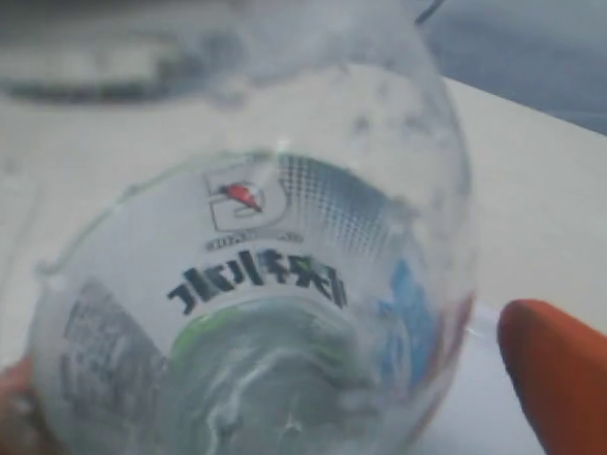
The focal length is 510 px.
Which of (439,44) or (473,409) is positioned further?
(439,44)

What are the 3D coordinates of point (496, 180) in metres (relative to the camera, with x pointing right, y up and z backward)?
(0.107, 0.026, -0.281)

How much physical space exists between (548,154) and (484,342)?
129mm

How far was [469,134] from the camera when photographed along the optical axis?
0.30m

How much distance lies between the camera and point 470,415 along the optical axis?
21.0cm

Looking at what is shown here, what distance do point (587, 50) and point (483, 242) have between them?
6.68 inches

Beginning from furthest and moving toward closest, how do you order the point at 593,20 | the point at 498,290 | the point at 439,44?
the point at 439,44, the point at 593,20, the point at 498,290

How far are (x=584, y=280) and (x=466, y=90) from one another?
5.50 inches

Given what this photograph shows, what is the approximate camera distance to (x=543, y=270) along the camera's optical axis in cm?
25.0

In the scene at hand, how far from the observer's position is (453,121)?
1.009 ft

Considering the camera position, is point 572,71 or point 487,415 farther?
point 572,71

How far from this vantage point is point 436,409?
21.2 centimetres

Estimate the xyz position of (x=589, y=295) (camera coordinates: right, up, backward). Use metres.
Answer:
(0.135, -0.032, -0.242)

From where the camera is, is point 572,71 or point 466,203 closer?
point 466,203

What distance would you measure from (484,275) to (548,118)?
12.5 cm

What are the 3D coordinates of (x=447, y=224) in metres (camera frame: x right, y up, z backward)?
(0.075, 0.002, -0.265)

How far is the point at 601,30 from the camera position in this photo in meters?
0.32

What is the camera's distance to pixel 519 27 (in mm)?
341

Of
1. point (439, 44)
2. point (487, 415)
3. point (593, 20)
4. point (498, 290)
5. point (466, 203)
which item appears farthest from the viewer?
point (439, 44)

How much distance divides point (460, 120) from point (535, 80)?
0.10 meters

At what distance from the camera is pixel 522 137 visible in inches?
11.79

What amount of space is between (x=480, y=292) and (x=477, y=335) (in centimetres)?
2.4

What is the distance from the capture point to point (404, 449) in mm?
204
